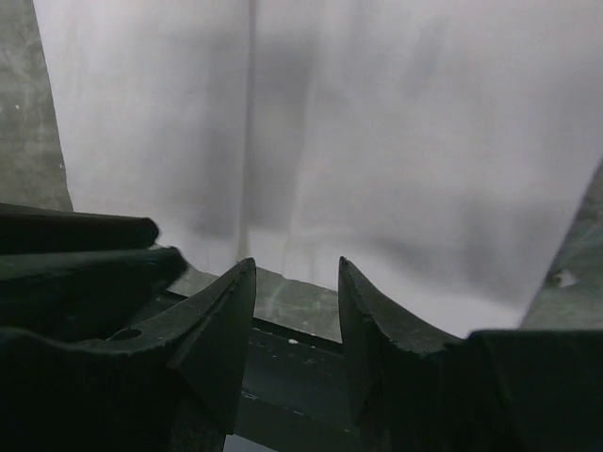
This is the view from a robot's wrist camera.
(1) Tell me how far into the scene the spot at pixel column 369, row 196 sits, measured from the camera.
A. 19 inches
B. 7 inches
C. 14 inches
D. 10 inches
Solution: B.
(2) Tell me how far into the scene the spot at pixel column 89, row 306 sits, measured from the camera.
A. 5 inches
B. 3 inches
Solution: A.
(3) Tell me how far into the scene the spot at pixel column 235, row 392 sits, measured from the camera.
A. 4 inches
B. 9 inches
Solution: A.
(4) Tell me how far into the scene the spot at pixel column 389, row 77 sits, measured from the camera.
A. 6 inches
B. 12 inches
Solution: A.
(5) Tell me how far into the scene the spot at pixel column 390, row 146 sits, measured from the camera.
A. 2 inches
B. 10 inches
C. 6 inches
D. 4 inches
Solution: C.
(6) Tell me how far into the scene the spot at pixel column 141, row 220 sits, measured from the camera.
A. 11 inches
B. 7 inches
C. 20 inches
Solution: B.
